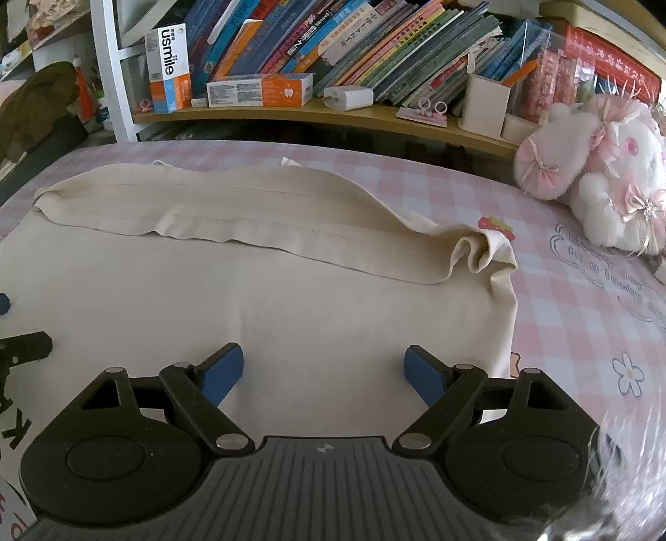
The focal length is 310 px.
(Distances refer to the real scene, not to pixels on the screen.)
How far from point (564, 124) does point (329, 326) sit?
335 mm

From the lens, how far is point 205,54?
371mm

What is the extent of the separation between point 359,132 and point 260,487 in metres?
0.61

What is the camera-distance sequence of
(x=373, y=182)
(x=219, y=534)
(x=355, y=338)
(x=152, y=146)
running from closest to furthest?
(x=219, y=534) < (x=355, y=338) < (x=373, y=182) < (x=152, y=146)

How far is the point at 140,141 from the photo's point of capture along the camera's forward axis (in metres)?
0.45

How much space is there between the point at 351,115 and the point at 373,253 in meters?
0.23

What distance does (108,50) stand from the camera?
301 mm

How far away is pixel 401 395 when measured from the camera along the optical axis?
0.14 metres

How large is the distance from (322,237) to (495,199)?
20.3 cm

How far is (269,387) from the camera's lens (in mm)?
147

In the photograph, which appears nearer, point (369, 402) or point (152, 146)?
point (369, 402)

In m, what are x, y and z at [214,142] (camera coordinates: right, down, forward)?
(-0.147, -0.184, 0.379)

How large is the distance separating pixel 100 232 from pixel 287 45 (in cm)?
34.0

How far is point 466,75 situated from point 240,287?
0.38m

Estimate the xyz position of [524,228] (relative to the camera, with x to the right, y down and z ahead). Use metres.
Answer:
(0.195, -0.048, 0.253)

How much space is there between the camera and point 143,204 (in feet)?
0.82

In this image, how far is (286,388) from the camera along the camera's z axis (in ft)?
0.48

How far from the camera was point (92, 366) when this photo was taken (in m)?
0.15

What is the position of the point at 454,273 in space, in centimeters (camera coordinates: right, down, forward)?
(8.5, -0.3, 18.8)

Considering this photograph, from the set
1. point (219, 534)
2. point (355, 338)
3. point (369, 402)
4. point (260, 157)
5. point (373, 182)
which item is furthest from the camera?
point (260, 157)

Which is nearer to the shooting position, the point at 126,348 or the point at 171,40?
the point at 126,348

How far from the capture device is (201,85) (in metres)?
0.41

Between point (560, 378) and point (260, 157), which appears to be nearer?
point (560, 378)
